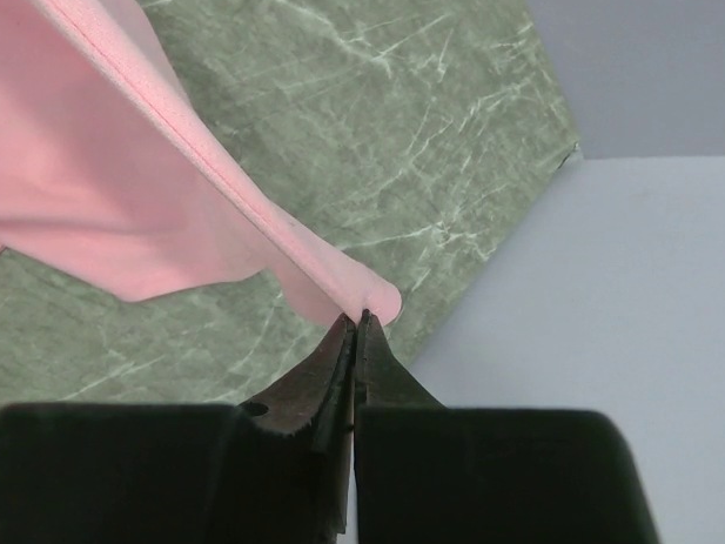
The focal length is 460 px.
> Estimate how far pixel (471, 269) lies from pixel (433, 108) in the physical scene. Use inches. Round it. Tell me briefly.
Measured point to point, pixel (433, 108) and pixel (471, 269) are 7in apart.
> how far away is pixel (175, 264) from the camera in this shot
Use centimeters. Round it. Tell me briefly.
Pixel (175, 264) sits 35cm from the camera.
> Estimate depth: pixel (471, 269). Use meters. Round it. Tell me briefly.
From where the picture was taken, pixel (471, 269) is about 0.53m away.
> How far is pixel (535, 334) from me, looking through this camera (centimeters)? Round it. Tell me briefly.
Along the camera's viewing axis, pixel (535, 334) is 47cm out.
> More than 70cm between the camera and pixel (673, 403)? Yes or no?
no
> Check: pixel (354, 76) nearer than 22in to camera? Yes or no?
yes
